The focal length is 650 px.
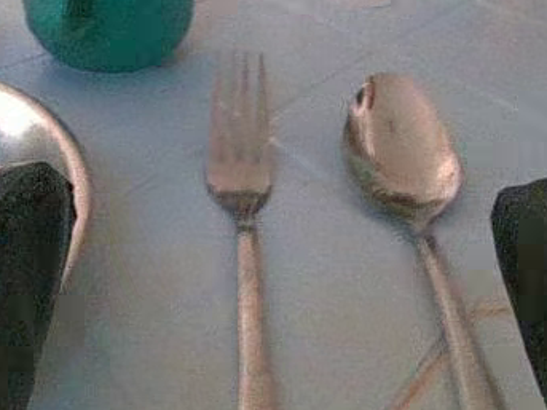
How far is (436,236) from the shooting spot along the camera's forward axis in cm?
20.9

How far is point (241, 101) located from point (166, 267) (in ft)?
0.330

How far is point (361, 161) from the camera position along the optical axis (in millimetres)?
227

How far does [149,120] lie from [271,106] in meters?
0.051

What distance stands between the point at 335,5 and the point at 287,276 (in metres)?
0.226

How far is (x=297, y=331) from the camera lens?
0.567ft

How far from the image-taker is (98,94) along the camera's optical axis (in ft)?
0.843

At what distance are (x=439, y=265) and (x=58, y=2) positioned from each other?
159 millimetres

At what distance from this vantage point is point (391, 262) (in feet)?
0.650

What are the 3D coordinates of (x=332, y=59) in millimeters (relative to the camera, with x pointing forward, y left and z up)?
(308, -28, 70)

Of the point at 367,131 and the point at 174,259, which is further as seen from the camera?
the point at 367,131

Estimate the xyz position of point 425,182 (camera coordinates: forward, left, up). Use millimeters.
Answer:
(216, -49, 8)

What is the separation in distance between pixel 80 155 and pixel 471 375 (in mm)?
117

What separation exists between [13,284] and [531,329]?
2.74 inches

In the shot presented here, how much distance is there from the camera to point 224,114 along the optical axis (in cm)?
25.3

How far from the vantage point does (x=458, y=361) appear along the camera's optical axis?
0.170 metres

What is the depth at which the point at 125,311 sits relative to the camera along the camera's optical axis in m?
0.169

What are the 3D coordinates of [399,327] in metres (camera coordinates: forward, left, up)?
(0.178, -0.033, -0.032)

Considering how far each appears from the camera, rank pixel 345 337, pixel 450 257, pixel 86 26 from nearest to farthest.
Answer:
pixel 345 337, pixel 450 257, pixel 86 26

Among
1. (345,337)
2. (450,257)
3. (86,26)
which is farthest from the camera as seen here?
(86,26)

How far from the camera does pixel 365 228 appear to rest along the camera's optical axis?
0.209 metres

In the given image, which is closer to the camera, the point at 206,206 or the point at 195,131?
the point at 206,206
